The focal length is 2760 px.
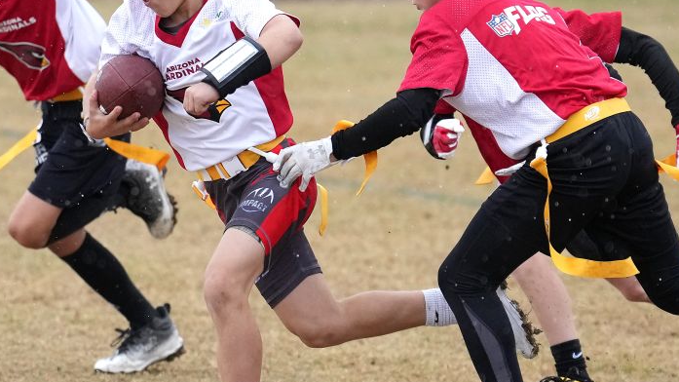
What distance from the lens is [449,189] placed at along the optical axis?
1701cm

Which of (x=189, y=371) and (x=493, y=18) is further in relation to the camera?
(x=189, y=371)

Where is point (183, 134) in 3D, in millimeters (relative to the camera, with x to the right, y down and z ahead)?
(-462, -166, 8180)

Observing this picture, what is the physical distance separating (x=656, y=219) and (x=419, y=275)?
510 cm

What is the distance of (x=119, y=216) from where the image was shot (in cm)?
1585

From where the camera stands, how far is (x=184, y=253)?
45.9 ft

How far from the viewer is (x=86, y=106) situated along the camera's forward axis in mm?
8078

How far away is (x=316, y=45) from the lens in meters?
28.1

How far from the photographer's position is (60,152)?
1008cm

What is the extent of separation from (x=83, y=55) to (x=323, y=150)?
2761mm

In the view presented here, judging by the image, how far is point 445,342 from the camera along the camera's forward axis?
10.9m

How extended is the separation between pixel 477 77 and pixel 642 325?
3.84 meters

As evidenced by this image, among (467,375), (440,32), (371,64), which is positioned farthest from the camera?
(371,64)

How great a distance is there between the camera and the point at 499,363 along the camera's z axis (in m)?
7.65

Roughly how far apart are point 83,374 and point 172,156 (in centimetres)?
948

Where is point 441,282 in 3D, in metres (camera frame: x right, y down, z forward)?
(0.29, 0.26, 7.79)

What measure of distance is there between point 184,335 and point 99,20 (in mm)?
1508

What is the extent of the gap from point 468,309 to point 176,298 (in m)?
4.76

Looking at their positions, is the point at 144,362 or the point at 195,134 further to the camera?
the point at 144,362

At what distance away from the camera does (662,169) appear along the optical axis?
805 cm

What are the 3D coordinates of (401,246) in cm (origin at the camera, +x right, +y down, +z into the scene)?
(32, 28, 1420)

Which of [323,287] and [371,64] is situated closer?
[323,287]

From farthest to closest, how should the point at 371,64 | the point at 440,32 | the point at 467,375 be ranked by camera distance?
the point at 371,64 → the point at 467,375 → the point at 440,32
